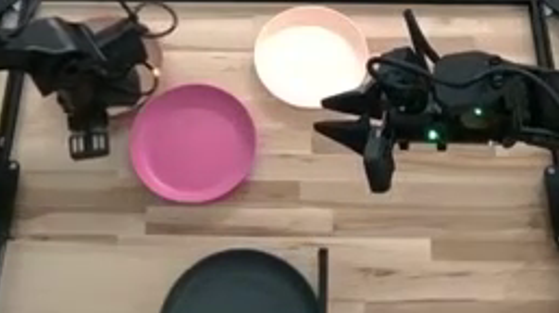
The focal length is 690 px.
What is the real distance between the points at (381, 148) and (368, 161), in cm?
1.9
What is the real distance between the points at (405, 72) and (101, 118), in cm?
50.2
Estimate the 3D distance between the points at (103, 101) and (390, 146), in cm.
45.7
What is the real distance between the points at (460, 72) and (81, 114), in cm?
59.1
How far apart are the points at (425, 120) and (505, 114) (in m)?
0.085
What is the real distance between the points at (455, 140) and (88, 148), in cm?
52.5
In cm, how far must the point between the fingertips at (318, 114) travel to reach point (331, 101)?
2.2
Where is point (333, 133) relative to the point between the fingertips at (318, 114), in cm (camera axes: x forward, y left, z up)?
-2.4, -1.5, -2.2
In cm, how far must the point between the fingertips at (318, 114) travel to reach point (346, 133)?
5.0
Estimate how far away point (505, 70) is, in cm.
64.3
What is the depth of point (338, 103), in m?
0.809
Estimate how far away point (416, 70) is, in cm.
72.5
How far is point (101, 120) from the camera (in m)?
1.020
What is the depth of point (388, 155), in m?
0.701
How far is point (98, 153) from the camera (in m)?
0.995
